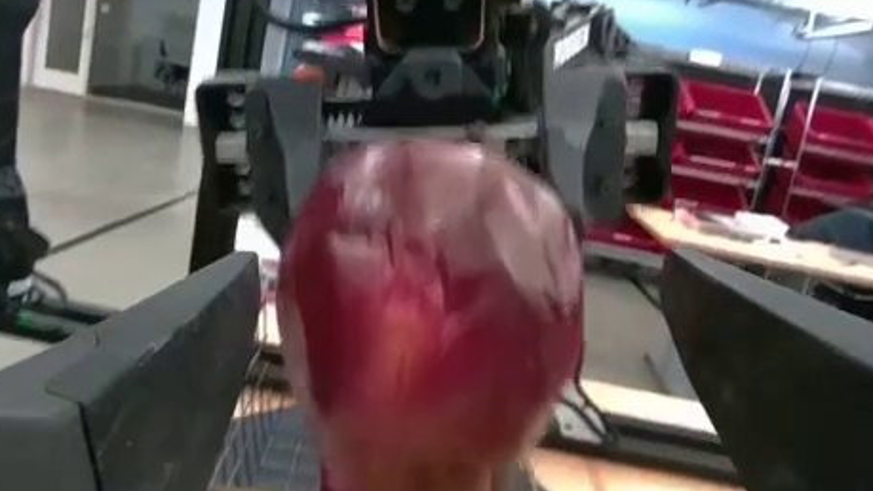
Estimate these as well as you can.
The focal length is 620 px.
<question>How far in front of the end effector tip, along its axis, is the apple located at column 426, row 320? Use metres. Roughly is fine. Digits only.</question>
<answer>0.01</answer>
